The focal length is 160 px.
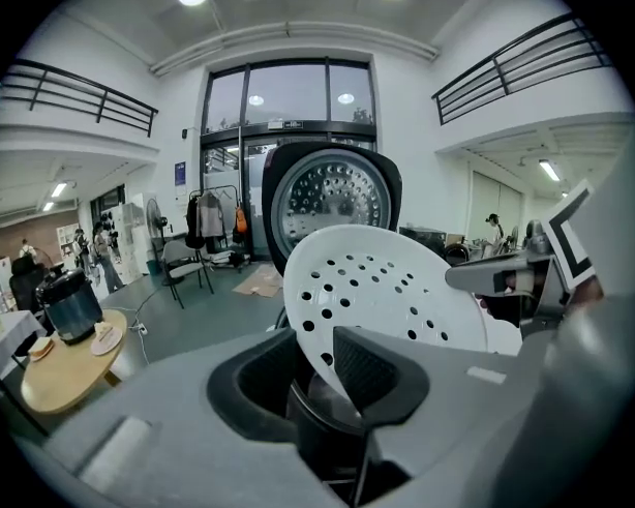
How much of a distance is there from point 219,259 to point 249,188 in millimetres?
1448

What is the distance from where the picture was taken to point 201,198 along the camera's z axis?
2200mm

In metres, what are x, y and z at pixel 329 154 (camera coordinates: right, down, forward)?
(0.019, -0.154, 0.217)

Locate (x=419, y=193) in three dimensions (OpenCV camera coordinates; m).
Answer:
(1.932, -1.129, 2.554)

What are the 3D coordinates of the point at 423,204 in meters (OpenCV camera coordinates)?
(2.048, -0.951, 2.613)

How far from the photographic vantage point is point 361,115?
7.707 feet

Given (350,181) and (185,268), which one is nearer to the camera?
(350,181)

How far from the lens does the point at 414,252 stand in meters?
0.16

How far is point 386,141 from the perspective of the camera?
226.2 centimetres

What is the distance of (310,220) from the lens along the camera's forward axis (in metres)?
0.26

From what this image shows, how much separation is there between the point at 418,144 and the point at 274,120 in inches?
106.82

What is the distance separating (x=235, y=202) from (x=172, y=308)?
199.8 centimetres

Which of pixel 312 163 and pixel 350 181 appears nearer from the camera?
pixel 312 163

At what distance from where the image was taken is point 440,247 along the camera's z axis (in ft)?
6.63

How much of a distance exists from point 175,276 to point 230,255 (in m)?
1.20

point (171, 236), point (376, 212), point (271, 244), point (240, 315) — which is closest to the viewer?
point (271, 244)

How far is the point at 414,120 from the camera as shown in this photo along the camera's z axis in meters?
2.11

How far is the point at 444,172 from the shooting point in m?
2.42

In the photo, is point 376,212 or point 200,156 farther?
point 200,156

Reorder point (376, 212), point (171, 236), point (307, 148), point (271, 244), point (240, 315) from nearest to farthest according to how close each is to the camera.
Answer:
1. point (307, 148)
2. point (271, 244)
3. point (376, 212)
4. point (240, 315)
5. point (171, 236)

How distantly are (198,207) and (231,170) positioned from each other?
38.23 inches

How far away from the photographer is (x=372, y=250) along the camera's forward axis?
0.17 m

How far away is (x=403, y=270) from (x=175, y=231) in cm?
378.0
